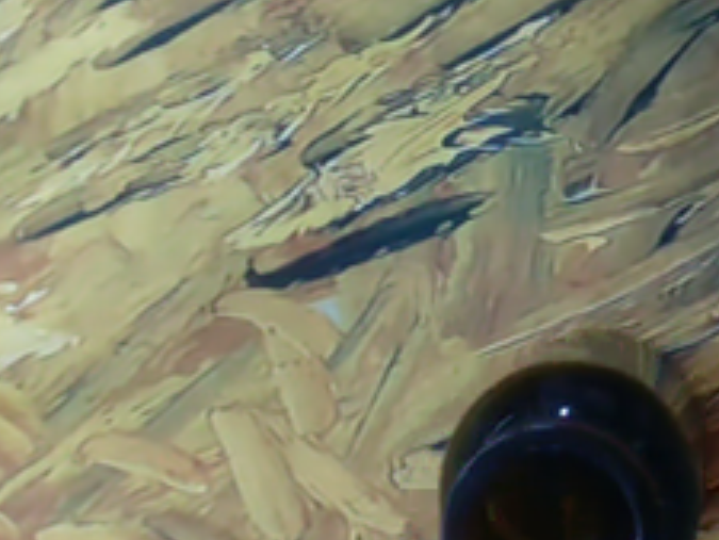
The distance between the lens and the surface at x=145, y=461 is 15.5 in.
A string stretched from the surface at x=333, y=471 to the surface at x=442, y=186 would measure 3.1 in.
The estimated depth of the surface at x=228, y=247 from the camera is 15.2 in.
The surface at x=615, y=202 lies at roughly 14.2 in from the camera.
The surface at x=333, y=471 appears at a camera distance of 15.0 in.
